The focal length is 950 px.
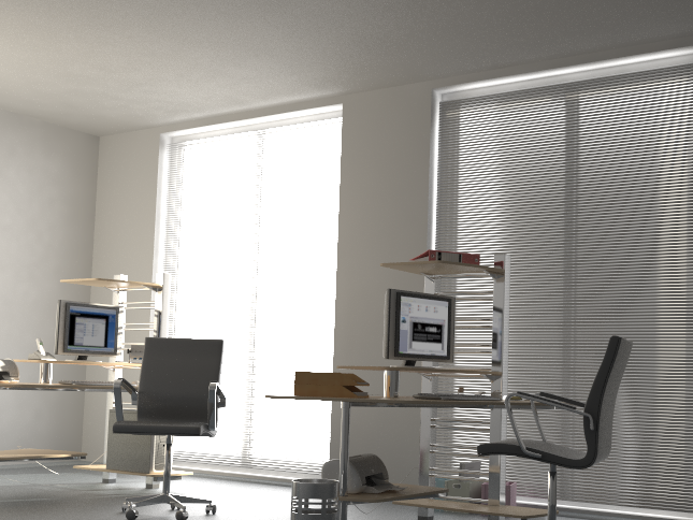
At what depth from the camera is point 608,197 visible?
606 cm

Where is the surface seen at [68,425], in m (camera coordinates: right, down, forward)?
(-2.46, 1.48, 8.60)

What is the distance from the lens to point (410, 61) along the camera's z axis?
6.55 metres

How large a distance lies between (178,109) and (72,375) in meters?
2.60

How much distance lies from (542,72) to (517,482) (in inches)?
109

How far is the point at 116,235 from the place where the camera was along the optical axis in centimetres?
876

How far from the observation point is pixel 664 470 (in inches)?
221

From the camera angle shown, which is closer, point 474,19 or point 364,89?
point 474,19

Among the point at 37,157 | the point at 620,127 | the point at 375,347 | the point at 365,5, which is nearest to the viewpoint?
the point at 365,5

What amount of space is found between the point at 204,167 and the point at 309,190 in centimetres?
113

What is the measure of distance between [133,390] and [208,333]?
94.6 inches

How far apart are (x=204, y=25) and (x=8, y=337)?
3551 millimetres

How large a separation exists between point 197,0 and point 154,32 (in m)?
0.67

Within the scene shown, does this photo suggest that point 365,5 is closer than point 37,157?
Yes

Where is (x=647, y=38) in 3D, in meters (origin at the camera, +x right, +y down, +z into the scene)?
(1.87, -1.38, 5.87)

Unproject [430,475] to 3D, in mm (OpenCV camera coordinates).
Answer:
(493, 1269, 5538)

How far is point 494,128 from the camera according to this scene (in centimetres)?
663

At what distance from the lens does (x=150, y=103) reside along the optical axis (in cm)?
788

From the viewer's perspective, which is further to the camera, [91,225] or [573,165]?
[91,225]

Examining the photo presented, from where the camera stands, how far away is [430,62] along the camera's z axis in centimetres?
655

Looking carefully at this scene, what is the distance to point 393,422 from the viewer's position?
6.74 meters

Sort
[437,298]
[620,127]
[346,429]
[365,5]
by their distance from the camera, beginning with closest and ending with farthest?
[346,429] < [437,298] < [365,5] < [620,127]

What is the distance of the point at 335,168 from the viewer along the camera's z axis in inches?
299
